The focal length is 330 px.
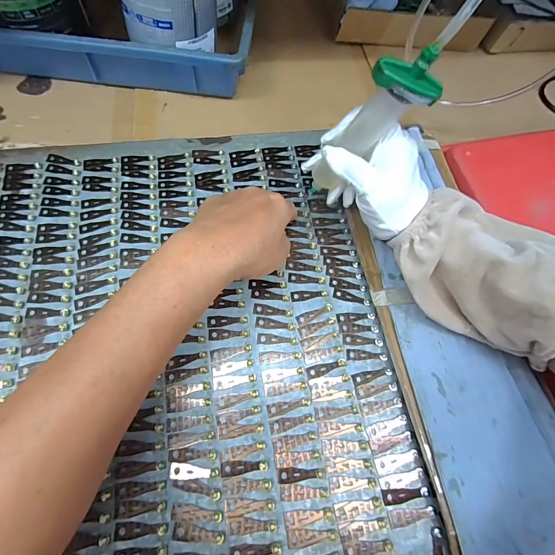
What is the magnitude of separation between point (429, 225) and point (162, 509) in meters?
0.289

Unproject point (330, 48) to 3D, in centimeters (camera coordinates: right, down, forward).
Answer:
(7.9, -34.5, 46.7)

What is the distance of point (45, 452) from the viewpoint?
14.4cm

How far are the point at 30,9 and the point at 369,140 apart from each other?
0.394 meters

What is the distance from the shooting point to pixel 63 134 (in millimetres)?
358

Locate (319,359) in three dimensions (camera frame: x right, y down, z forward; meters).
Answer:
(0.035, 0.067, 0.292)

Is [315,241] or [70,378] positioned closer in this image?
[70,378]

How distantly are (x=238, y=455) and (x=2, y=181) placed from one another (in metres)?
0.334

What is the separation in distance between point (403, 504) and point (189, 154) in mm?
360

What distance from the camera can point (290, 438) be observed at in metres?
0.269

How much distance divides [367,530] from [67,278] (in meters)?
0.305

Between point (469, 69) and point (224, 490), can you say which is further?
point (469, 69)

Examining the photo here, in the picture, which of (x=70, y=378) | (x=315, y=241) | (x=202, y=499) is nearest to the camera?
(x=70, y=378)

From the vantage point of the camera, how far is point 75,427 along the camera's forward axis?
5.93 inches

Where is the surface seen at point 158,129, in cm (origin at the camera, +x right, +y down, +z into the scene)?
(-14.4, -17.9, 37.1)

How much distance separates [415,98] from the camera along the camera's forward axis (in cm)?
21.2

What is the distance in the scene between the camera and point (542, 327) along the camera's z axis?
244 mm

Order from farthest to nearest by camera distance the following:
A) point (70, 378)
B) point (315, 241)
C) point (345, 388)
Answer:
1. point (315, 241)
2. point (345, 388)
3. point (70, 378)

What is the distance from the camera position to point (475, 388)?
290mm

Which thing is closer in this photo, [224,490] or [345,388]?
[224,490]

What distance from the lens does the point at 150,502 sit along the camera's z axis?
243 mm

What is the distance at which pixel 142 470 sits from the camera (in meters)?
0.249
